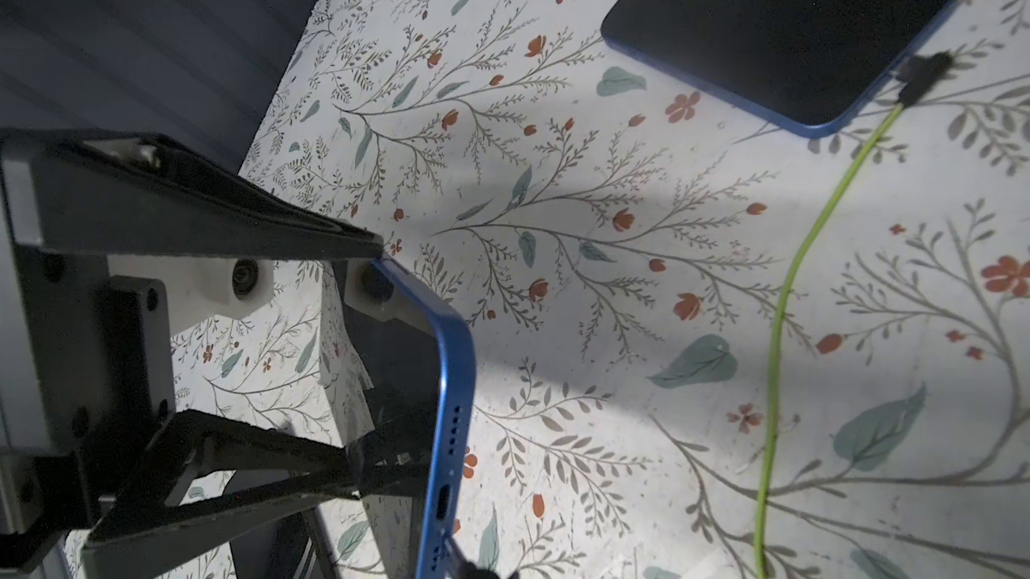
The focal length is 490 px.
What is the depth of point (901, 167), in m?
0.180
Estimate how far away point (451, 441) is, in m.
0.106
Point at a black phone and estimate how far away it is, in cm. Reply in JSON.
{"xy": [779, 20], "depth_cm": 22.0}
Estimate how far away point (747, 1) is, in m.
0.232
